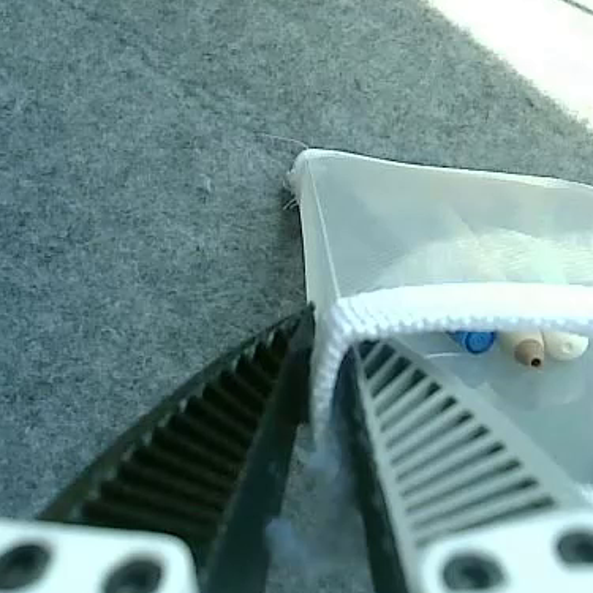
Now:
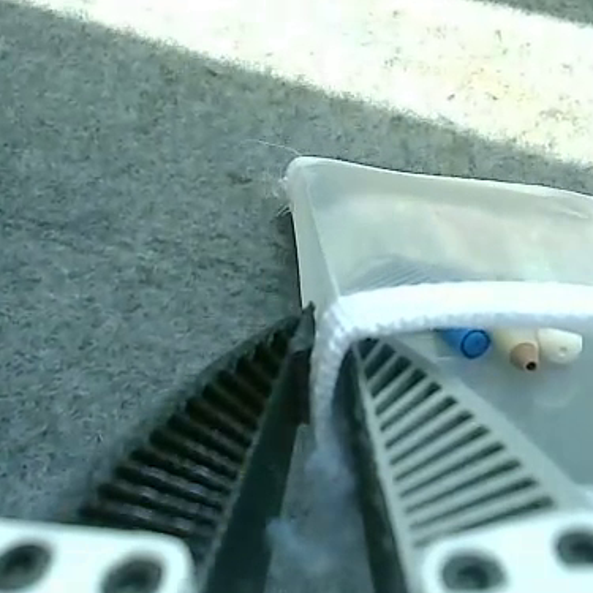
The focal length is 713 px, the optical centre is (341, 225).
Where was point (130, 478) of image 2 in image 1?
on the gripper
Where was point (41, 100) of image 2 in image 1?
[364, 65]
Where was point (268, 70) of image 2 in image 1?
[583, 121]
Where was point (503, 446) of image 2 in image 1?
on the gripper
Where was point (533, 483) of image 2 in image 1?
on the gripper
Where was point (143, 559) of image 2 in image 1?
on the gripper
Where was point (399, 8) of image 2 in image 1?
out of view
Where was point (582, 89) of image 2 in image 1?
out of view
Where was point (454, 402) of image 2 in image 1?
on the gripper
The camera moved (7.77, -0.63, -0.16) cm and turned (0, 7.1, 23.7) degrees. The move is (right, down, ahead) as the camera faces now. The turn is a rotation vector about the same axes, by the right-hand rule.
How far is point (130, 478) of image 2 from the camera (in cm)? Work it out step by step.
Same point in image 1: it moves with the camera, so can't triangulate
Estimated depth ~ 9.1 cm
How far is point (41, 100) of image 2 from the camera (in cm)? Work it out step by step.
Same point in image 1: (364, 65)
Lens distortion: small
With the camera's turn undone = (364, 65) rotated by (0, -7.1, -23.7) degrees = (211, 86)
Disparity in x = 211 - 41 = 170 px
Pixels from centre = 211 - 341 = -130 px
Depth = (focal length * move right - pixels from centre * move ahead) / disparity = (713 * 7.77 - (-130) * (-0.16)) / 170 = (5540.01 - 20.8) / 170 = 5519.21 / 170 = 32.5 cm
